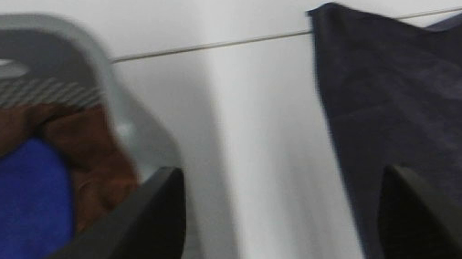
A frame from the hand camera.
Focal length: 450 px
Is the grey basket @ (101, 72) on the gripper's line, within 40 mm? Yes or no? no
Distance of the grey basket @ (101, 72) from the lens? 211 mm
